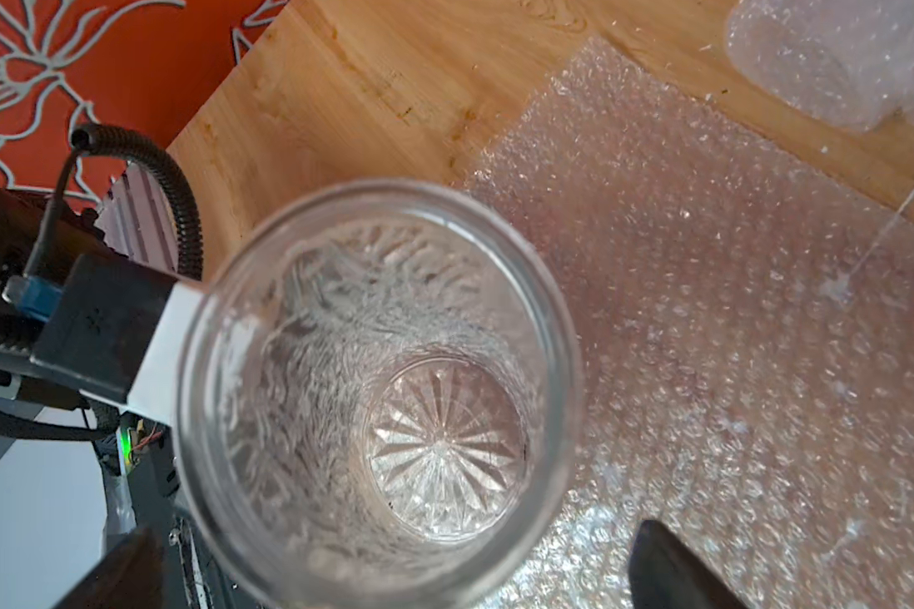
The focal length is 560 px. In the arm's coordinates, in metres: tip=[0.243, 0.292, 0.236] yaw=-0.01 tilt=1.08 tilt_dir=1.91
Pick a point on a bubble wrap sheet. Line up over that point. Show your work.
Bubble wrap sheet: at (828, 395)
Going straight down, the gripper lands at: (657, 568)
Gap right in the picture: about 0.084 m
Gap up in the picture: about 0.062 m
Picture right, in the arm's axes = (cos(yaw), sin(yaw)) = (cos(-0.01), sin(-0.01)) = (1.000, -0.010)
Picture up, in the arm's axes = (-sin(yaw), cos(yaw)) = (0.010, 1.000)
Move = gap right * picture right + gap up * picture up = 0.084 * (1.000, -0.010) + 0.062 * (0.010, 1.000) = (0.085, 0.061) m
New position = tip + move = (0.243, 0.292) + (0.085, 0.061) = (0.328, 0.353) m
Distance to move = sqrt(0.085^2 + 0.061^2) = 0.105 m
Lined up to begin with (within 0.02 m)? 0.105 >= 0.02, so no
